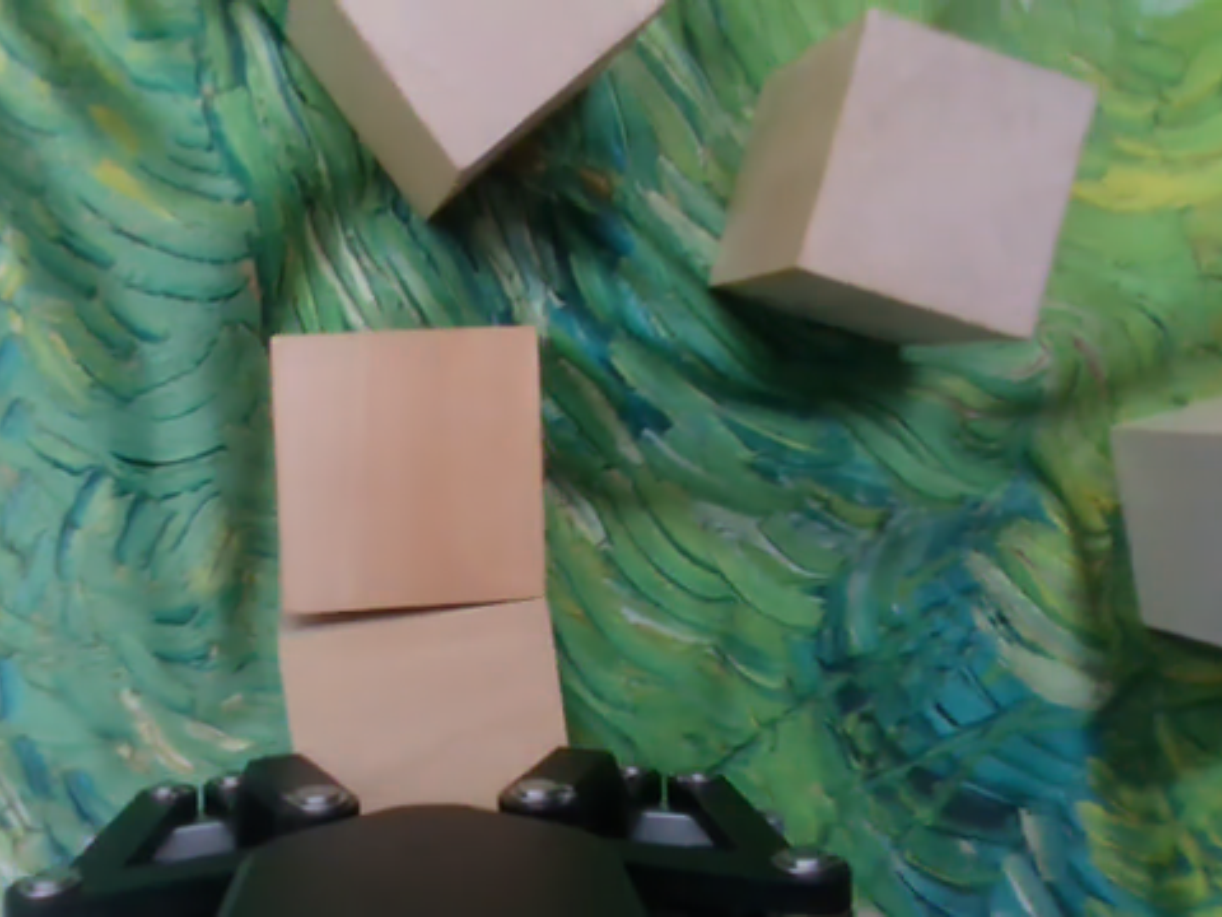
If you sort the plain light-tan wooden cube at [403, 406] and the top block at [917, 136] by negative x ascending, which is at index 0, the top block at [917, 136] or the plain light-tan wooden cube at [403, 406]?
the top block
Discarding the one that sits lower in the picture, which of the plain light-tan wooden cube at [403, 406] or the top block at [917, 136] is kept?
the top block
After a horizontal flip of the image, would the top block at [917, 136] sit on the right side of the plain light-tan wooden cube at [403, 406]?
no
